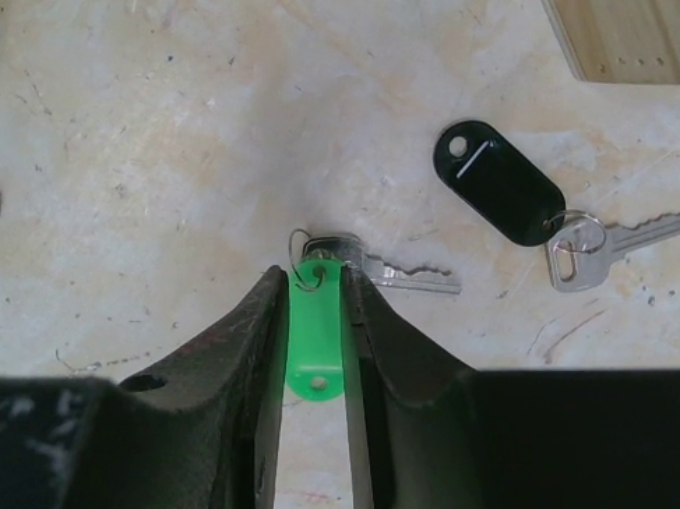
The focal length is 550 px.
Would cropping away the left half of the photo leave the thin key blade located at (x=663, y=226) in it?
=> yes
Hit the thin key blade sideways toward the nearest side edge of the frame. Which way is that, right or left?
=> right
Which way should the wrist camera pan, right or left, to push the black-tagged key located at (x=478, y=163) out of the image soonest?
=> left
